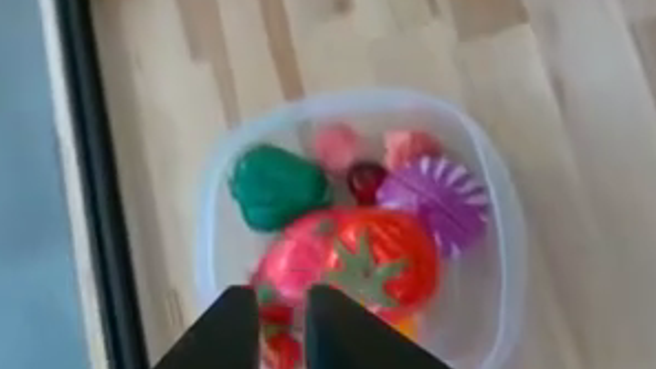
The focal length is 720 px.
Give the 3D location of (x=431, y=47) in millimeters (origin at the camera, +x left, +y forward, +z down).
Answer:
(-58, 426, -79)

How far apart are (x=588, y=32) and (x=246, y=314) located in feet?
1.178

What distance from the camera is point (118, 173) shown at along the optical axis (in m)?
0.475

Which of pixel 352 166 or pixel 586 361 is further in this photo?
pixel 352 166

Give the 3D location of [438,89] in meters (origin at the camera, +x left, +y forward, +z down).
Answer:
(-0.061, 0.421, -0.054)

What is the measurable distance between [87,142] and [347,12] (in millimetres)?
197

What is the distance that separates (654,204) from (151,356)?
0.299 meters

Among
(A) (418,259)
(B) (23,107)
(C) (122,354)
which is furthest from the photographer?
(B) (23,107)

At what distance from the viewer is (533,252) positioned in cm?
39.4

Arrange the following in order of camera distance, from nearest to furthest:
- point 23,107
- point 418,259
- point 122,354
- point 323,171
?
1. point 418,259
2. point 323,171
3. point 122,354
4. point 23,107

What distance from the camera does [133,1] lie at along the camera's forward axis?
495 mm

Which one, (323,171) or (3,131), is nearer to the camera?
(323,171)

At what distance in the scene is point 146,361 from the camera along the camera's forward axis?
0.445 meters

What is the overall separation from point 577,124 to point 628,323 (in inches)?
4.10

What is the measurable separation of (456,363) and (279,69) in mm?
203

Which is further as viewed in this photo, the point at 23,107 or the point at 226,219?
the point at 23,107

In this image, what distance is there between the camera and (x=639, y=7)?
39.8 centimetres

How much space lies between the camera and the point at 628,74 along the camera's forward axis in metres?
0.394

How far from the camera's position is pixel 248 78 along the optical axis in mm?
456

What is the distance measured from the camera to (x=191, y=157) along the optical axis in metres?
0.459

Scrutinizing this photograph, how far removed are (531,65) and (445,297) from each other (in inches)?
5.30

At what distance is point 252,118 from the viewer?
450 millimetres

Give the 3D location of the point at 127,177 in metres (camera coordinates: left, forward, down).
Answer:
(0.137, 0.472, -0.004)
